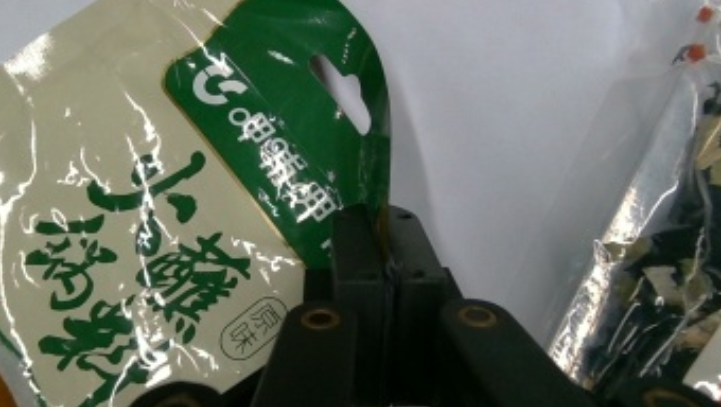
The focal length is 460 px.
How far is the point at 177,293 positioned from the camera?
4.11 inches

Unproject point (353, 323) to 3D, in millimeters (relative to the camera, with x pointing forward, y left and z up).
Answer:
(68, 1, -18)

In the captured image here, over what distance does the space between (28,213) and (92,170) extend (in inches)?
0.75

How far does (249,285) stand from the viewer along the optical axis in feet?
0.286

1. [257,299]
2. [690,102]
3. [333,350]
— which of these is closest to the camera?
[333,350]

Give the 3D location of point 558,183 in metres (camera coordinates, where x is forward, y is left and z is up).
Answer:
(0.122, -0.051, 0.005)

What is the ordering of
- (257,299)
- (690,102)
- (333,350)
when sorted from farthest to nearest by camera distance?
(690,102), (257,299), (333,350)

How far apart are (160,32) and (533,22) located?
9.9 centimetres

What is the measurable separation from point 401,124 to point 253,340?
0.067 m

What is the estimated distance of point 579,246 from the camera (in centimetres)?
12.0

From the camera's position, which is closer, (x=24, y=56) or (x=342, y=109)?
(x=342, y=109)

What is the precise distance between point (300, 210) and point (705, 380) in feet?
0.296

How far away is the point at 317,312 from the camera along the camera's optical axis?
2.78 inches

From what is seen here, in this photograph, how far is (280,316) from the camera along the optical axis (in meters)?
0.087

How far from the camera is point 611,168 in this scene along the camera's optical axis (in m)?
0.121

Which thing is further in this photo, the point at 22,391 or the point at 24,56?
the point at 24,56

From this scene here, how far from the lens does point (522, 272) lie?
0.118 metres

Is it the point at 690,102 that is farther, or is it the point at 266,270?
the point at 690,102

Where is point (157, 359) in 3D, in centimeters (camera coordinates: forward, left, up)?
(9.7, 4.4, -3.4)

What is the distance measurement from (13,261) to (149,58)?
0.059m

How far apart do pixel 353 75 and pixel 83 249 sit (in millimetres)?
75

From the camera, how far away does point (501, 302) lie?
0.117 meters

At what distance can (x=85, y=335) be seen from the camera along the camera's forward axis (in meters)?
0.102
